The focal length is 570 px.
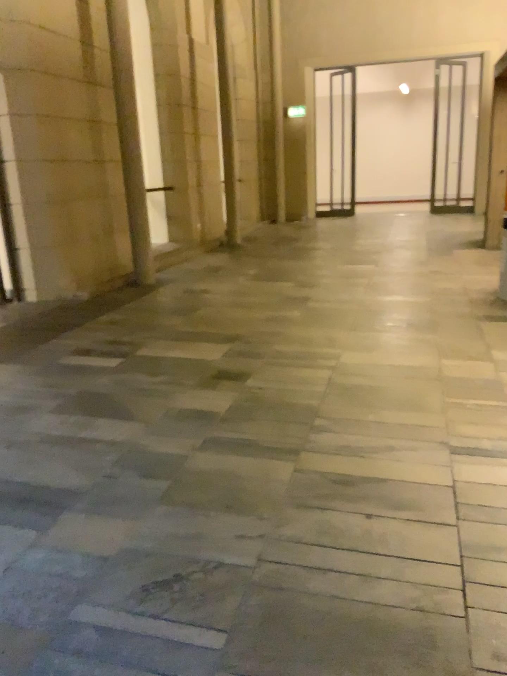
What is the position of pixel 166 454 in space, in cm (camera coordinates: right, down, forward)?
(-37, 53, 244)

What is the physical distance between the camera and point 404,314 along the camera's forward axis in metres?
4.44

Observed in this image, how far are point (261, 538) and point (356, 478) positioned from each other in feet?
1.71

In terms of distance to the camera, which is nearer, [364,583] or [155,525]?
[364,583]

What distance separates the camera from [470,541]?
1806 mm

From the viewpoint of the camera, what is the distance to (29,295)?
16.3ft

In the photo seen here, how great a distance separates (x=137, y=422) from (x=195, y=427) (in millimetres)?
299

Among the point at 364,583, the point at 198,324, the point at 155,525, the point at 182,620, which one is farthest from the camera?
the point at 198,324

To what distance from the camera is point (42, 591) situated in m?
1.65

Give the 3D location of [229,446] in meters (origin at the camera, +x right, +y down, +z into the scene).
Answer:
(-0.10, 0.51, 2.49)

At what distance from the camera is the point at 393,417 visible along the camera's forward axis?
107 inches

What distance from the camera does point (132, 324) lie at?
433 cm

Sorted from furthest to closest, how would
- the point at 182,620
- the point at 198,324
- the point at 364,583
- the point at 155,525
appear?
the point at 198,324, the point at 155,525, the point at 364,583, the point at 182,620

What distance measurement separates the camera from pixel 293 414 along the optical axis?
9.09 feet

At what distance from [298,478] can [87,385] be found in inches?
60.1

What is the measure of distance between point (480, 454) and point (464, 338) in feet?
5.49

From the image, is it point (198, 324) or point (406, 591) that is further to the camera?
point (198, 324)

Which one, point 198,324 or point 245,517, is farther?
point 198,324

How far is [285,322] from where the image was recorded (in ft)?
14.0

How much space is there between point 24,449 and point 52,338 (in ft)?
5.69

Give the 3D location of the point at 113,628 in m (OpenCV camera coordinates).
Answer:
(-0.37, 0.80, 1.51)

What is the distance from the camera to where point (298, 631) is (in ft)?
4.85

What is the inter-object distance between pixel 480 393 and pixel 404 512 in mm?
1243
